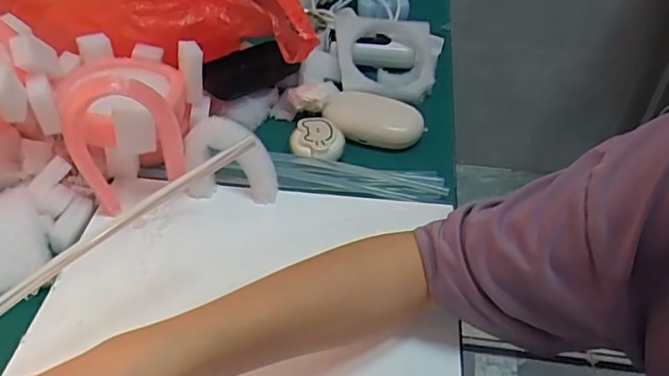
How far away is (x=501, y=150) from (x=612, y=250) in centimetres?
131.2

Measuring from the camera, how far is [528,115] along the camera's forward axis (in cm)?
149.7

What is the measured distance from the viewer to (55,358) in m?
0.373

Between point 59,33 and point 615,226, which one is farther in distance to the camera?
point 59,33

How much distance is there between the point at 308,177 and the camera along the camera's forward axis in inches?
19.41

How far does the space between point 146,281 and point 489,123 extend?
1250 millimetres

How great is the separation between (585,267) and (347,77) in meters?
0.336

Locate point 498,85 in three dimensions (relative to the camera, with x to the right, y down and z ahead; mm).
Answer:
(448, -281, 1495)

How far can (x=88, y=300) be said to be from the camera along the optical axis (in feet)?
1.318

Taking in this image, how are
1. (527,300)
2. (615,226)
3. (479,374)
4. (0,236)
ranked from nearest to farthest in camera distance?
(615,226) → (527,300) → (0,236) → (479,374)

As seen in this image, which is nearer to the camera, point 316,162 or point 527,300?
point 527,300

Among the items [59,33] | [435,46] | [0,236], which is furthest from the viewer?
[435,46]

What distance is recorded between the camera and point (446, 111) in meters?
0.558

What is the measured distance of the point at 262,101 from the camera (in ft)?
1.843

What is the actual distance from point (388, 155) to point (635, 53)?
42.38 inches

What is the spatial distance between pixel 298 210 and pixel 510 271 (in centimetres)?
21.2

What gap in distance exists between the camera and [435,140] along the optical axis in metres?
0.530

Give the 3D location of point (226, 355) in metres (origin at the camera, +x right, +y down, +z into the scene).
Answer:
(-0.051, 0.079, 0.262)

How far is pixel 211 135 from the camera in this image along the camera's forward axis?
17.74 inches

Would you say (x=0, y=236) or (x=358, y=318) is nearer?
(x=358, y=318)

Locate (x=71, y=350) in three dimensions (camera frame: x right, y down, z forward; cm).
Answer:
(-18.0, 11.1, 38.0)

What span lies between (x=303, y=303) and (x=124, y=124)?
0.217 m

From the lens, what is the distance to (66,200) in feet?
1.465
